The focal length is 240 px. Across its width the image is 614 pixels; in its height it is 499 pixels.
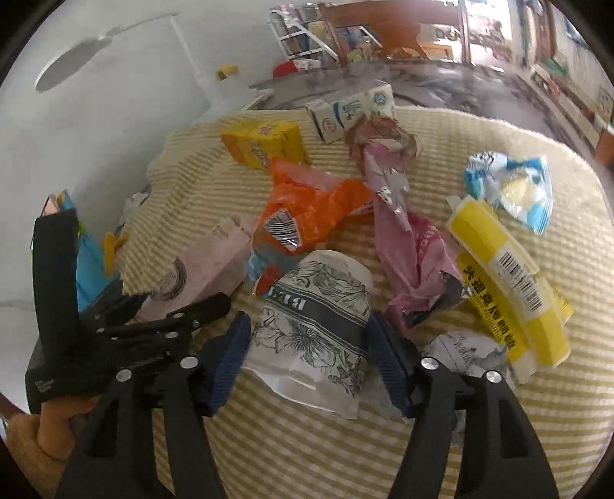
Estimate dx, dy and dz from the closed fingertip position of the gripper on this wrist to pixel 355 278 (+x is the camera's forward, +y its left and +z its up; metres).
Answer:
(0.002, -0.027, 0.025)

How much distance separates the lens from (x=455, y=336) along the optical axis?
94 millimetres

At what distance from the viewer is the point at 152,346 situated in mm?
101

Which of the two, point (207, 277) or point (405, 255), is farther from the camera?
point (207, 277)

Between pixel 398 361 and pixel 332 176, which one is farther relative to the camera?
pixel 332 176

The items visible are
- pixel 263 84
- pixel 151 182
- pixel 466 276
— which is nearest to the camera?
pixel 466 276

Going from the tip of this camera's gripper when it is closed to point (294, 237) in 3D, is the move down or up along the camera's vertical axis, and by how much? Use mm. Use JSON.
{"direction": "up", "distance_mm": 50}

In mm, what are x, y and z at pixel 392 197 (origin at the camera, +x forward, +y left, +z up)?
(143, -55, 40)

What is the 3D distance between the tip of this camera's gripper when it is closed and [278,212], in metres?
0.073

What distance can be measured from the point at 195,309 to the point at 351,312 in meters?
0.104

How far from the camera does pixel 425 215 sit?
0.178 m

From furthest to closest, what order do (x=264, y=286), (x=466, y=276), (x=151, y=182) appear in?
(x=151, y=182)
(x=264, y=286)
(x=466, y=276)

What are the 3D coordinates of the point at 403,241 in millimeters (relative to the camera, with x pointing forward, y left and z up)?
(139, -60, 11)

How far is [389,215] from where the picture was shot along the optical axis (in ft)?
0.481

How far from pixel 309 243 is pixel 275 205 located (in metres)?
0.037

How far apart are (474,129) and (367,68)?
14.81 inches

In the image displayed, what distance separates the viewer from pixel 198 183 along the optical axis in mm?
344

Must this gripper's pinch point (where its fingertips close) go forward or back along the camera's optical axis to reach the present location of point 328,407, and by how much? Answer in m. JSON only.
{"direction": "back", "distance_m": 0.027}

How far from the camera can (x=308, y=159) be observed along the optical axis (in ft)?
0.832

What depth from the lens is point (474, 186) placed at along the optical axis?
0.494 ft

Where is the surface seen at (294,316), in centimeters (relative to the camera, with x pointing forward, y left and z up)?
(11.9, 0.6, -2.9)

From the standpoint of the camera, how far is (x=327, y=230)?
5.98 inches

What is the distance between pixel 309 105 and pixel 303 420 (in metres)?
0.319

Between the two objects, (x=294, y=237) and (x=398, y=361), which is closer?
(x=398, y=361)

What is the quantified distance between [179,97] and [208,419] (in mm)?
740

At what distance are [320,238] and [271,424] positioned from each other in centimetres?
13.5

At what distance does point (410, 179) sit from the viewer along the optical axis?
0.202m
